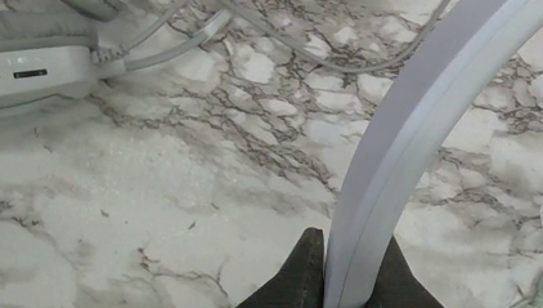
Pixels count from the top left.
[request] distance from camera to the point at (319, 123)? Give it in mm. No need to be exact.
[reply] 403
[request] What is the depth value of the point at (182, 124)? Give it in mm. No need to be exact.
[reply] 397
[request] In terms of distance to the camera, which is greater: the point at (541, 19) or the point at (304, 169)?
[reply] point at (304, 169)
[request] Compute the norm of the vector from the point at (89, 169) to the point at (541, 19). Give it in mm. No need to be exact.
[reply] 351
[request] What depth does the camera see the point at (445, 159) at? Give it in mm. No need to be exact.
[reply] 407
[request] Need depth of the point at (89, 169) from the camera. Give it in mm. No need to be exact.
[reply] 391
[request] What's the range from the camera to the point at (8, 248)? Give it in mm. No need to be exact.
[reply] 384
